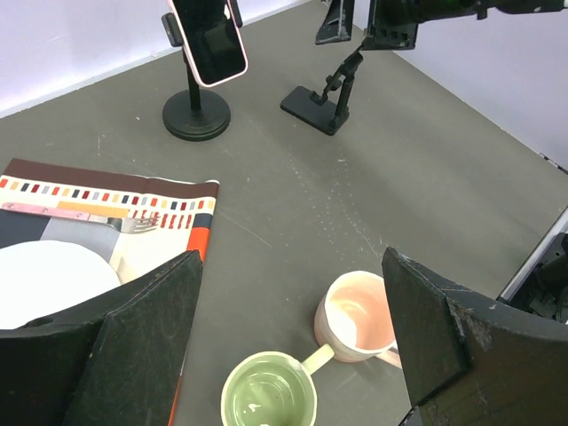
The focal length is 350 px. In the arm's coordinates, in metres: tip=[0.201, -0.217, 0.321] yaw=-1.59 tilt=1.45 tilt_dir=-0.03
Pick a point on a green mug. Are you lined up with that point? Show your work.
Green mug: pixel (269, 390)
Where the gripper would land if it went straight down: (265, 358)
Error right in the picture ≈ 0.009 m
Error up in the picture ≈ -0.020 m
Picture right, in the arm's axes = (cos(yaw), sin(yaw)) = (cos(-1.59), sin(-1.59)) = (-0.019, -1.000)
Picture up, in the arm's axes = (-sin(yaw), cos(yaw)) = (1.000, -0.019)
Move = error right · picture right + error up · picture up = 0.009 · (-0.019, -1.000) + (-0.020) · (1.000, -0.019) = (-0.020, -0.009) m
Target = tip + move = (0.201, -0.217) + (-0.020, -0.009) = (0.181, -0.226) m
Length of the move = √((-0.020)² + (-0.009)²) = 0.022 m
Lined up (within 0.02 m)? 0.022 ≥ 0.02, so no
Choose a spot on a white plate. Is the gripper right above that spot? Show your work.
White plate: pixel (48, 277)
Where the gripper would land if it went straight down: (265, 358)
Error right in the picture ≈ -0.260 m
Error up in the picture ≈ 0.092 m
Picture right, in the arm's axes = (cos(yaw), sin(yaw)) = (cos(-1.59), sin(-1.59)) = (-0.019, -1.000)
Picture up, in the arm's axes = (-sin(yaw), cos(yaw)) = (1.000, -0.019)
Move = error right · picture right + error up · picture up = -0.260 · (-0.019, -1.000) + 0.092 · (1.000, -0.019) = (0.097, 0.258) m
Target = tip + move = (0.201, -0.217) + (0.097, 0.258) = (0.298, 0.041) m
Length of the move = √(0.097² + 0.258²) = 0.276 m
Lined up (within 0.02 m)? 0.276 ≥ 0.02, so no
